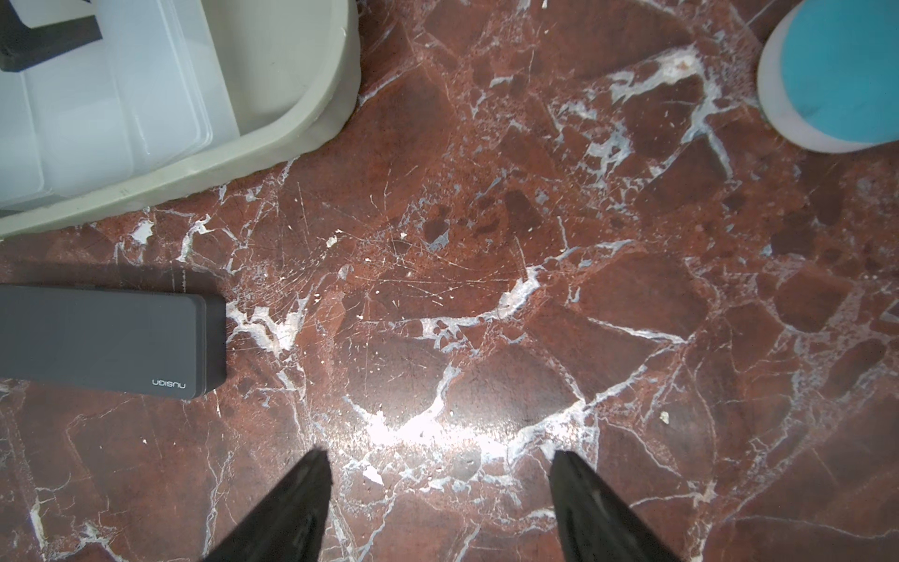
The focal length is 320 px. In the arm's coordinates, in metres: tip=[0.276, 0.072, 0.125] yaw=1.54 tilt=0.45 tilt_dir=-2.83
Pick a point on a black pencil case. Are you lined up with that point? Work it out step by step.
Black pencil case: pixel (106, 341)
Where the gripper would land: (470, 354)
Offset right in the picture ~ -0.258 m
Offset up in the picture ~ 0.003 m
Picture right, in the arm's axes = (cos(yaw), sin(yaw)) = (cos(1.54), sin(1.54)) = (0.031, 1.000)
Picture up, in the arm's axes = (-sin(yaw), cos(yaw)) = (-1.000, 0.031)
Move = offset right * picture right + offset up * picture up = -0.258 * (0.031, 1.000) + 0.003 * (-1.000, 0.031) = (-0.011, -0.258) m
New position = tip + move = (0.276, 0.072) + (-0.011, -0.258) = (0.265, -0.186) m
Distance to move = sqrt((-0.011)**2 + (-0.258)**2) = 0.258 m
Lined up (within 0.02 m)? 0.258 >= 0.02, so no
